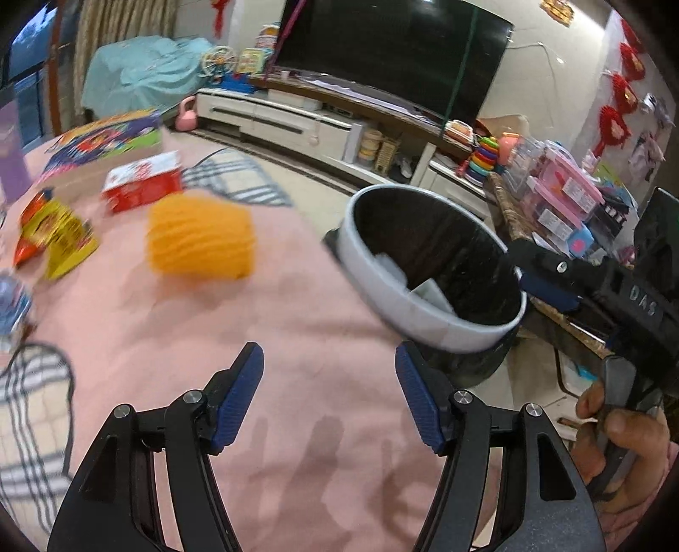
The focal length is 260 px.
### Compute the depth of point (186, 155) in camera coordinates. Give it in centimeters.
~29.0 centimeters

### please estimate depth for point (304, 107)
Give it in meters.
~1.145 meters

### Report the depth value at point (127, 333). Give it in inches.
~5.2 inches

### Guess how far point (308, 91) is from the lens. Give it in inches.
~42.2 inches

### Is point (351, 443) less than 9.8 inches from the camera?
yes

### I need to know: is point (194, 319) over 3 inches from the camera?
yes

